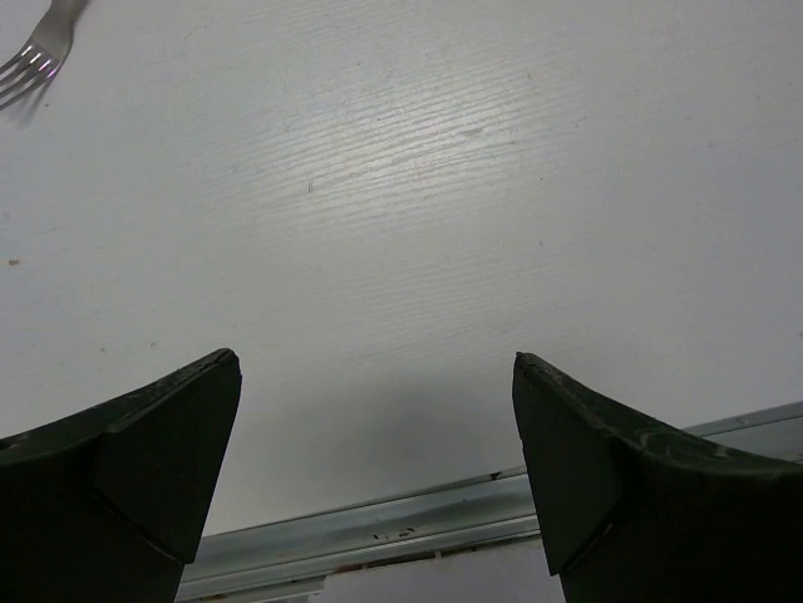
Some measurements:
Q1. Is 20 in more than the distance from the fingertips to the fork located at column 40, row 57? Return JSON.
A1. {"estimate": true}

